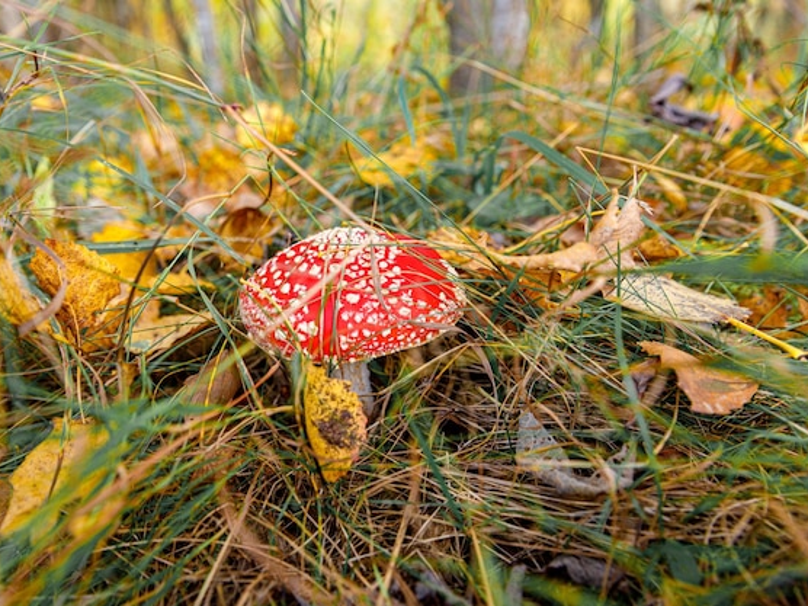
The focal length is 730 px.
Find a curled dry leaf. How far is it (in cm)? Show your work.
Location: (672, 300)
Endpoints: (611, 287), (747, 316)
Span in pixels = √((747 − 611)² + (316 − 287)²) = 139 px
Real span ≈ 6.4 cm
Distance from the camera = focal length × real span / span in pixels = 730 × 6.4 / 139 = 33.6 cm
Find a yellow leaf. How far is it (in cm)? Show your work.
Location: (704, 381)
Endpoints: (638, 343), (746, 403)
Span in pixels = √((746 − 638)² + (403 − 343)²) = 124 px
Real span ≈ 4.9 cm
Distance from the camera = focal length × real span / span in pixels = 730 × 4.9 / 124 = 28.8 cm
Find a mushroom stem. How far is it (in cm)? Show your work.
Location: (358, 382)
Endpoints: (345, 362), (374, 413)
Span in pixels = √((374 − 345)² + (413 − 362)²) = 59 px
Real span ≈ 3.0 cm
Distance from the camera = focal length × real span / span in pixels = 730 × 3.0 / 59 = 37.1 cm
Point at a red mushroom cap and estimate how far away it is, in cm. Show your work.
Location: (350, 297)
Endpoints: (240, 305), (461, 288)
Span in pixels = √((461 − 240)² + (305 − 288)²) = 222 px
Real span ≈ 10.0 cm
Distance from the camera = focal length × real span / span in pixels = 730 × 10.0 / 222 = 32.9 cm
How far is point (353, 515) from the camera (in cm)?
30.5
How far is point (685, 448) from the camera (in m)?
0.31
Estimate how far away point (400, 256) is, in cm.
34.6
